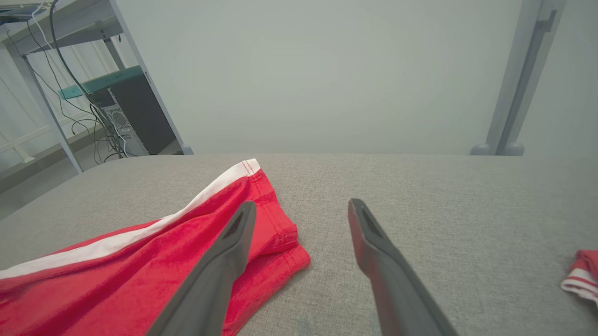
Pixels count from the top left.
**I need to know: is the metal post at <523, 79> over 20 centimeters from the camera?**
Yes

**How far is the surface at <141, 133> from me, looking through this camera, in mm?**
1373 millimeters

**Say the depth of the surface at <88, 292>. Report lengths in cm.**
17.9 centimeters

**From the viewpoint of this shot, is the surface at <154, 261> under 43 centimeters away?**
Yes

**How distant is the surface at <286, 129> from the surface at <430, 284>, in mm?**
607 millimeters

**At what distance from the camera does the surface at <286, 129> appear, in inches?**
27.5 inches

